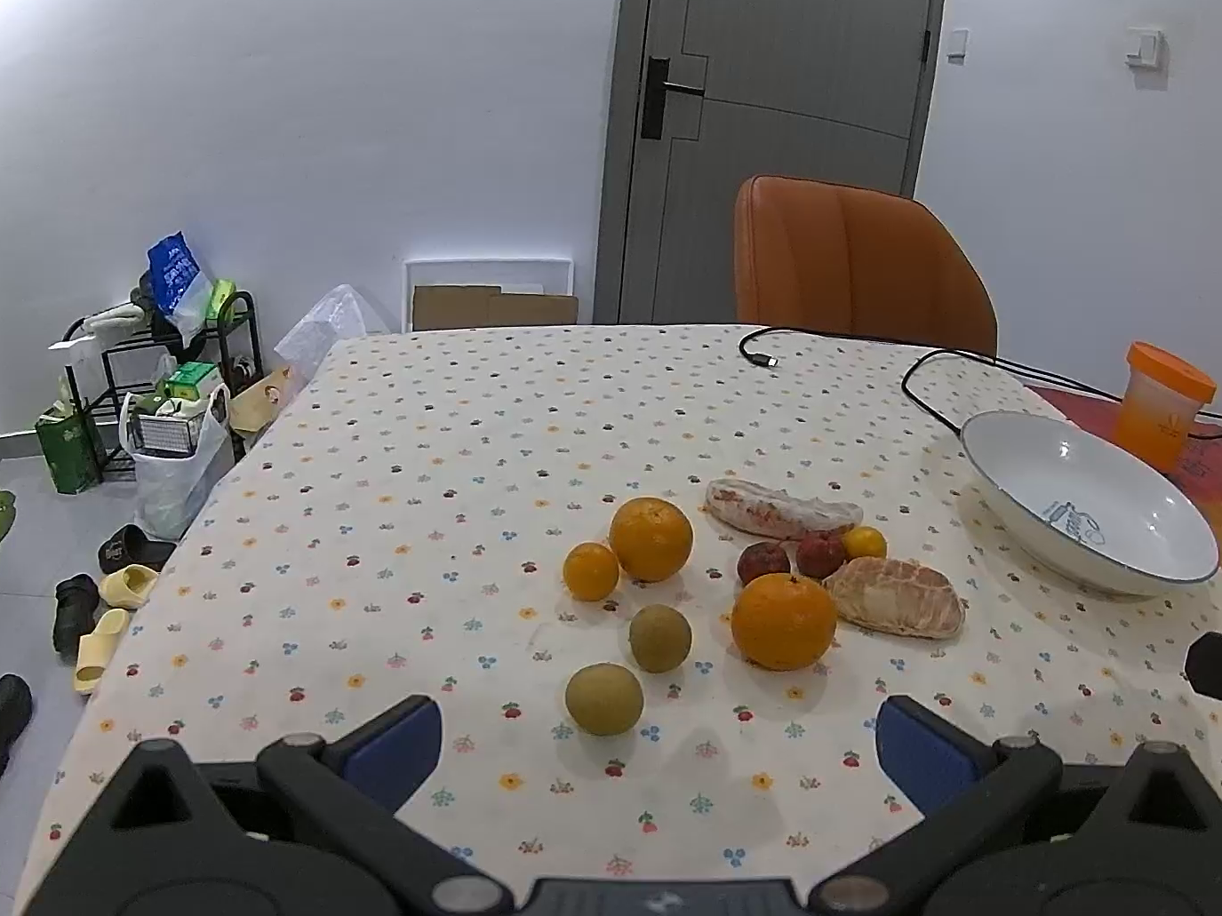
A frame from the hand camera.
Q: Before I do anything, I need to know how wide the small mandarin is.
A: about 2.6 cm
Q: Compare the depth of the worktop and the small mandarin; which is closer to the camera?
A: the small mandarin
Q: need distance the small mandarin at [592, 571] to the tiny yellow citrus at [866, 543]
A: about 14.1 cm
